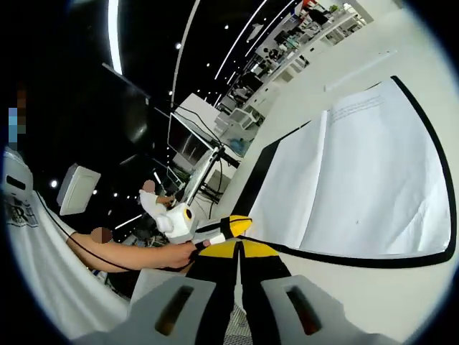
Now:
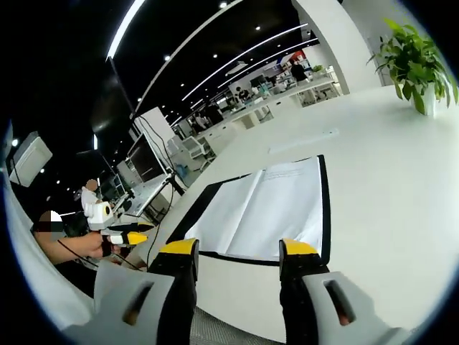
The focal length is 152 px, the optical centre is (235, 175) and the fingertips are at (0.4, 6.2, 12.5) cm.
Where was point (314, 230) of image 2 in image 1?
[438, 193]
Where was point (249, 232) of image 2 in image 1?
[334, 205]
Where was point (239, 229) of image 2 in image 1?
[319, 201]
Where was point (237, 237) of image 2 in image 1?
[317, 216]
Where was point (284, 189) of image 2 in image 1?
[368, 126]
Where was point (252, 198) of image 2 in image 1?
[326, 147]
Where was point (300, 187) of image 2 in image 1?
[390, 120]
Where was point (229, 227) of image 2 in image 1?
[303, 197]
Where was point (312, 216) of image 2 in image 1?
[429, 166]
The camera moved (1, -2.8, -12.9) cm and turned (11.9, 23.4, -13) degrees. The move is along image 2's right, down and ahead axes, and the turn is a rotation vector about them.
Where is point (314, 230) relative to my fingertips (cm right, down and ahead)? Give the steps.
Match in image 1: (438, 193)
Lens distortion: too large to triangulate
Estimated depth: about 21.6 cm
Right of the camera: about 13.1 cm
Down from the camera: about 9.1 cm
From the fingertips = (right, down, depth) - fingertips = (13.1, 9.1, 21.6) - (0.4, 6.2, 12.5) = (12.7, 2.9, 9.1) cm
Between the fingers? no
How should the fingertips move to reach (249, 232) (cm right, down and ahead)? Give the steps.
Match in image 1: (334, 205)
Lens distortion: too large to triangulate
Estimated depth: about 29.8 cm
Right of the camera: about 2.8 cm
Down from the camera: about 11.8 cm
From the fingertips = (right, down, depth) - fingertips = (2.8, 11.8, 29.8) - (0.4, 6.2, 12.5) = (2.4, 5.6, 17.3) cm
Between the fingers? no
